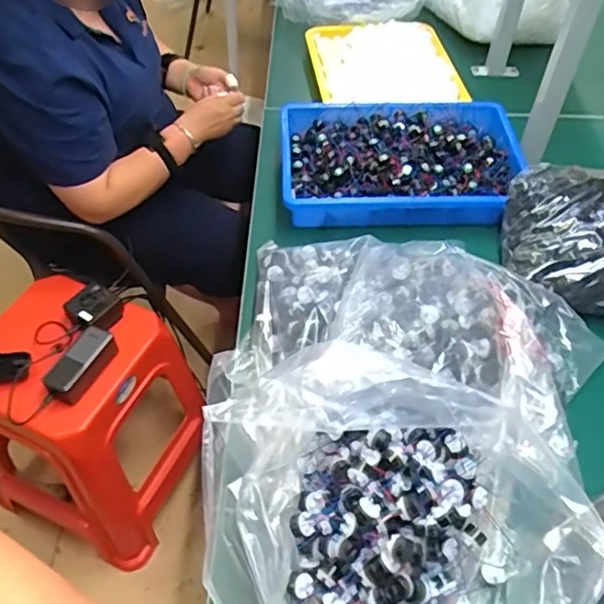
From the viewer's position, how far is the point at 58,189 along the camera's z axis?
104.9 centimetres

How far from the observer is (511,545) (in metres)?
0.593

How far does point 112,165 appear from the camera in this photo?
1064 millimetres

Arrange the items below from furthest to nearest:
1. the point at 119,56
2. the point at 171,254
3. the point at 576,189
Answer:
the point at 171,254 > the point at 119,56 > the point at 576,189

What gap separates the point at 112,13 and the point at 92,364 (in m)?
0.610

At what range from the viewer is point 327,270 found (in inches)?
29.29

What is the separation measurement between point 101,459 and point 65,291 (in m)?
0.326

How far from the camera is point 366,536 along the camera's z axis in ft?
1.842

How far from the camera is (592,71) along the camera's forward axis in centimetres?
126.3

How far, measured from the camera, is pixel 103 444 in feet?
3.448

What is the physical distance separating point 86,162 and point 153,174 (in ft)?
0.413

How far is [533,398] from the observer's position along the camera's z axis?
2.028 feet

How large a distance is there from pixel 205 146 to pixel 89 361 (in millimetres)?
470

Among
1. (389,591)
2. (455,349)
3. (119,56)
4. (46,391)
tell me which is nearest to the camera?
(389,591)

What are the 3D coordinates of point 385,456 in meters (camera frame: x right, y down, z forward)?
(0.081, 0.150, 0.581)

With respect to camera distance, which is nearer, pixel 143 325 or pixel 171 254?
pixel 143 325

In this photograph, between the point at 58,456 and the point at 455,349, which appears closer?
the point at 455,349

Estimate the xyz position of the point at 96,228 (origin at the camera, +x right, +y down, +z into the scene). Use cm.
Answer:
(-38.9, -13.9, 113.7)

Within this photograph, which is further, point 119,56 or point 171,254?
point 171,254

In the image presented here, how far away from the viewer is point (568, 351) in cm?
72.1

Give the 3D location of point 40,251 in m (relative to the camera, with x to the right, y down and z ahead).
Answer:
(-0.546, -0.104, 1.249)

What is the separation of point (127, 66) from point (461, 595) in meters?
1.054

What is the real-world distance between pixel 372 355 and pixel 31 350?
2.474ft
